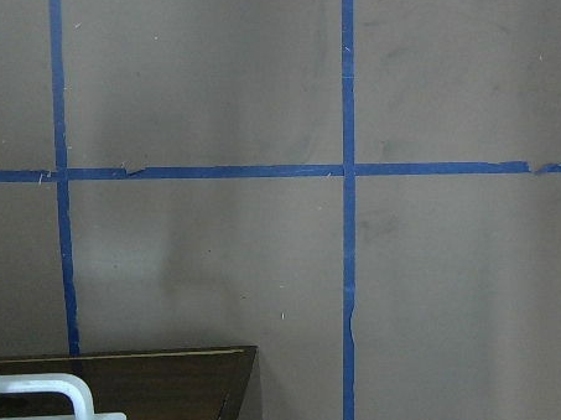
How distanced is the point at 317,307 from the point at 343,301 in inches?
0.92

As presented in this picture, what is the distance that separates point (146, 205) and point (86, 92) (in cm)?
10.6

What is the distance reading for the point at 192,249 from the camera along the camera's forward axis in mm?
500

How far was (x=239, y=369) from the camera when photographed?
0.449 meters

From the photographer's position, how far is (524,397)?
0.498m

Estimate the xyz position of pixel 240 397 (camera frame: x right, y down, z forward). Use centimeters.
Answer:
(-2.7, 13.0, 39.3)

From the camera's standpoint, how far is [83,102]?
0.495 meters

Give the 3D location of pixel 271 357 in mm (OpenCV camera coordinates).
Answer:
(-8, 131, 504)

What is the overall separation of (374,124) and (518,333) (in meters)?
0.223

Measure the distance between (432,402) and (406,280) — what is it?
11.4cm

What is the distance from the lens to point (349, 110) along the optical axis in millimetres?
487

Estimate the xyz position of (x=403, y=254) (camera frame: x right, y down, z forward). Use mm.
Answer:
(106, 39, 494)

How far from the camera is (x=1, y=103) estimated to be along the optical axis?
19.60 inches

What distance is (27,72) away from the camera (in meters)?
0.495

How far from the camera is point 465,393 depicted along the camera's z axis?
500 mm

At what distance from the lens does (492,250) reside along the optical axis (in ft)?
1.610

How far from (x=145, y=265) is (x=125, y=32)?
19.6 centimetres

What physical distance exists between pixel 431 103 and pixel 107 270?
1.025 ft
